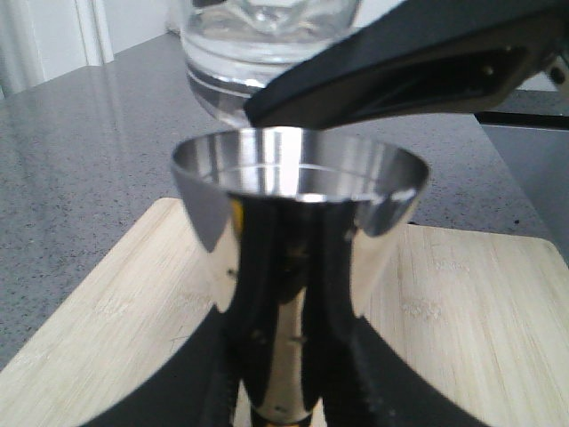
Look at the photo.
From the look of it, the point at <368, 30> is 97 mm from the camera.
From the look of it, the steel jigger at pixel <297, 230> is 63 mm from the camera.
From the look of it, the point at <342, 61> is 98 mm from the camera.
From the look of it, the point at <504, 378> is 198 mm from the camera.
From the look of it, the point at <10, 164> is 428 mm from the camera.
From the look of it, the point at <176, 297> is 241 mm from the camera.
Measured from the camera, the point at <21, 191> is 379 mm away.
The distance from the point at <342, 61> to the steel jigger at pixel <297, 230> is 50 mm.
